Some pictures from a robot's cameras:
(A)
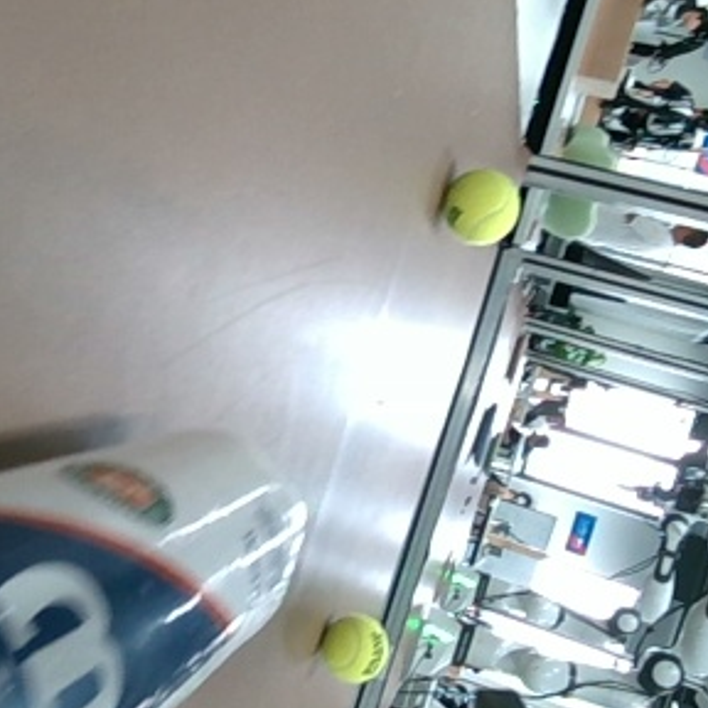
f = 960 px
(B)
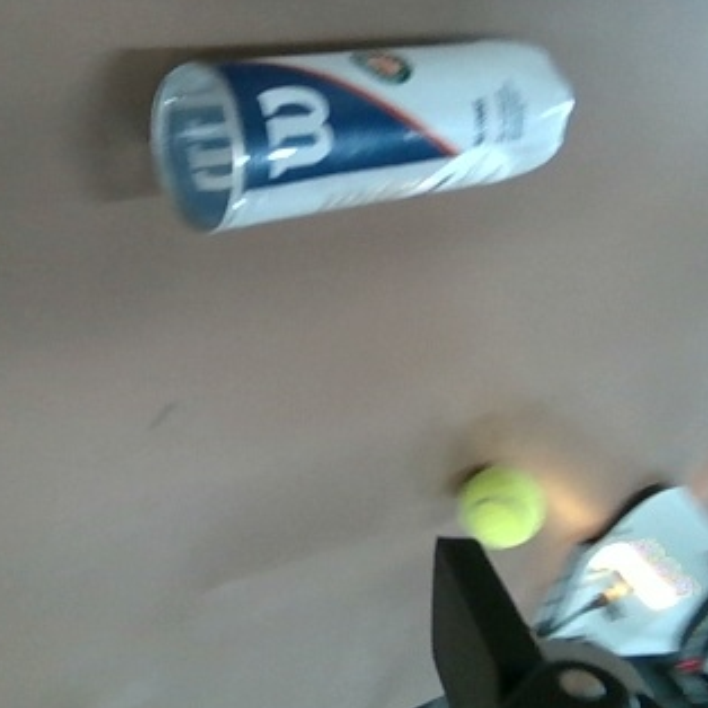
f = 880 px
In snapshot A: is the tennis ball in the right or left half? right
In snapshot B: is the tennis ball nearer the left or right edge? right
